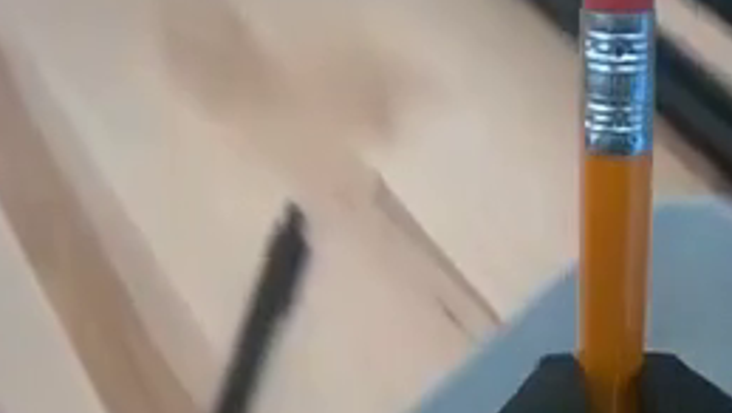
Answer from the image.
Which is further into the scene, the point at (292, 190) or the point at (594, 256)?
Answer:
The point at (292, 190).
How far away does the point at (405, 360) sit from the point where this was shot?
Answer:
Around 12.7 inches.
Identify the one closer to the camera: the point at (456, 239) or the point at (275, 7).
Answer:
The point at (456, 239).
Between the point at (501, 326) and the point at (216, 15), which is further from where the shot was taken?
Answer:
The point at (216, 15).
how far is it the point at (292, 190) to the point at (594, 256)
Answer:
Around 11.2 inches.
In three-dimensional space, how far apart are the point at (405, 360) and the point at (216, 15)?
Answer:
Around 7.8 inches.
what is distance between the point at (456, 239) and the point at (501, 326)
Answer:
Around 1.6 inches.
